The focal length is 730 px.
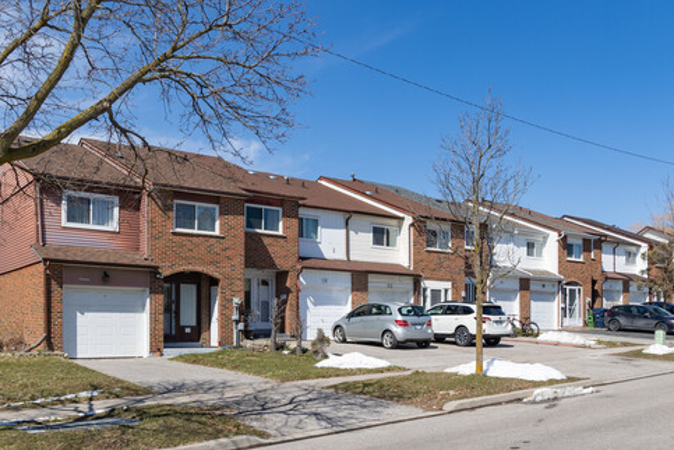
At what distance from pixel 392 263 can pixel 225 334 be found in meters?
10.0

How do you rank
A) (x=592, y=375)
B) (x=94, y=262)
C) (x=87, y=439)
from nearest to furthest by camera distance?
1. (x=87, y=439)
2. (x=592, y=375)
3. (x=94, y=262)

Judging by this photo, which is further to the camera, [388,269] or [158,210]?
[388,269]

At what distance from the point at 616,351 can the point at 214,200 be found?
14.3 m

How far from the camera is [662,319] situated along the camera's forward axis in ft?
112

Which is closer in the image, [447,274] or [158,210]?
[158,210]

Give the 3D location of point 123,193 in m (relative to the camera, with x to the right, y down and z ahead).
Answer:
(-6.64, -0.97, 23.06)

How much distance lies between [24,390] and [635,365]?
51.6 ft

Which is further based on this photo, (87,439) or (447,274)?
(447,274)

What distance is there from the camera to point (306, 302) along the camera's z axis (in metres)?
27.7

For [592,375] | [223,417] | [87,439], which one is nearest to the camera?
[87,439]

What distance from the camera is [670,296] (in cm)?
3984

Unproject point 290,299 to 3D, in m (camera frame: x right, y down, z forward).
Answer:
(-1.70, 2.76, 27.04)

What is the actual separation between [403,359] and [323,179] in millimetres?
17111

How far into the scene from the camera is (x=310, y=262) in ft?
91.6

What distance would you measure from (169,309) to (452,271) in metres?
13.9

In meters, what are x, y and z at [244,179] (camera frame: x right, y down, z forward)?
(-3.57, -1.75, 28.68)

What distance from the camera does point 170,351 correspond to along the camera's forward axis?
890 inches

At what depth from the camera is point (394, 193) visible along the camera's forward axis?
3902 centimetres

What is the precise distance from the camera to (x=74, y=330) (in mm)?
20908

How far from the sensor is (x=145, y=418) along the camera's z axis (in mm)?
10842

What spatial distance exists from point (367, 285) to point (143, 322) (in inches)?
407

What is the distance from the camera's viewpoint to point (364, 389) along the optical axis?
47.8 ft
